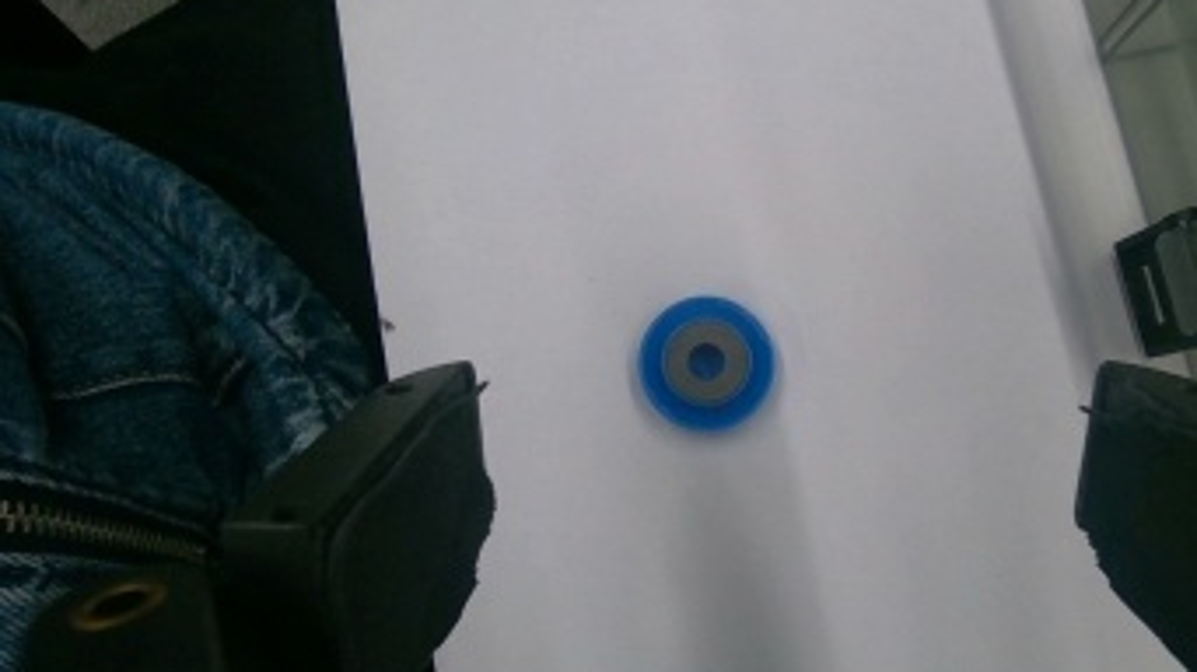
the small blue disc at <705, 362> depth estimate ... 166 mm
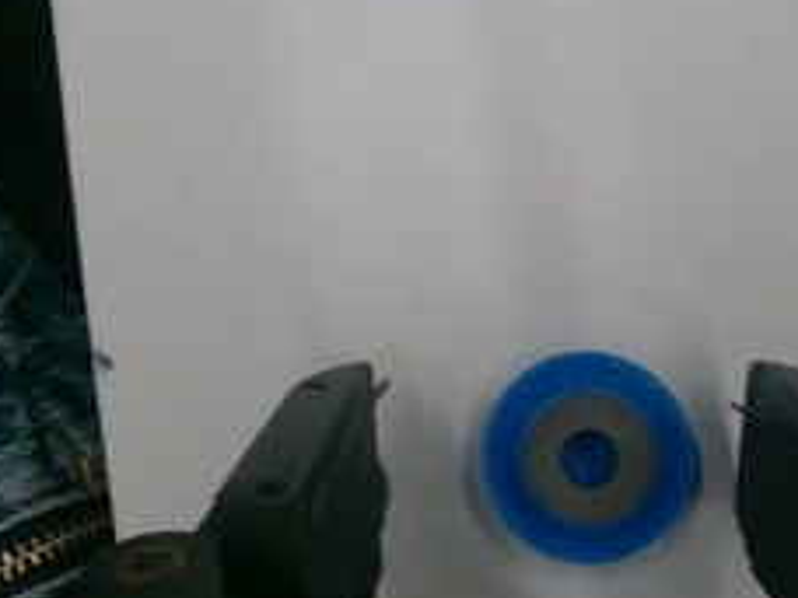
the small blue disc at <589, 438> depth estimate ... 107 mm
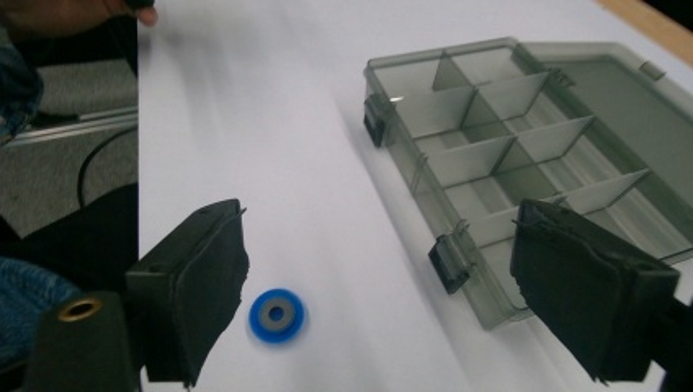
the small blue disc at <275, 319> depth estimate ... 190 mm
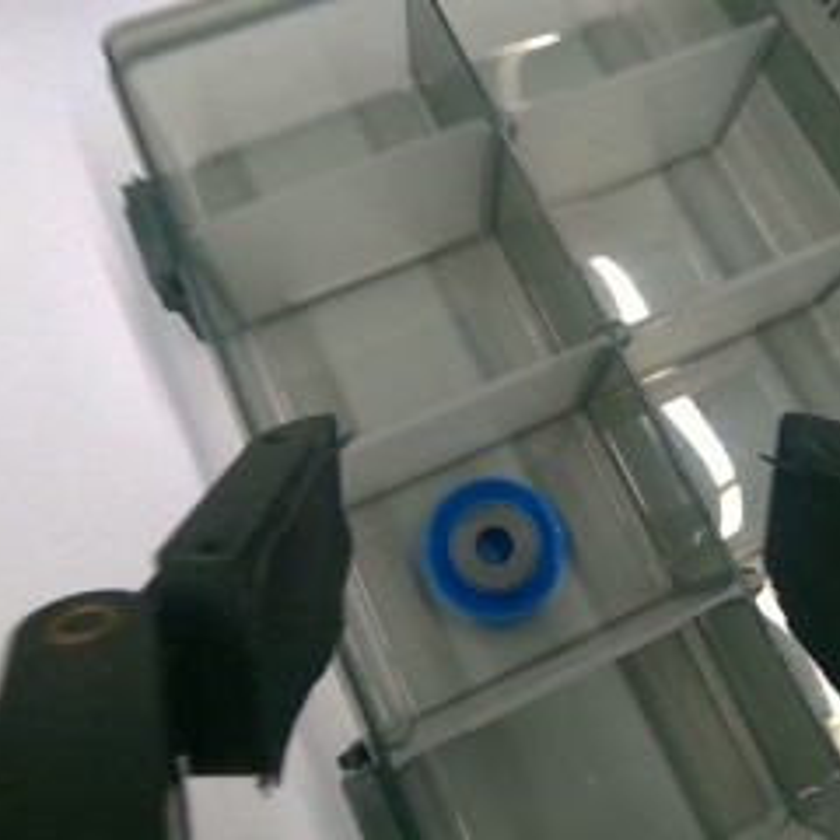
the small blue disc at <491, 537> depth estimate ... 161 mm
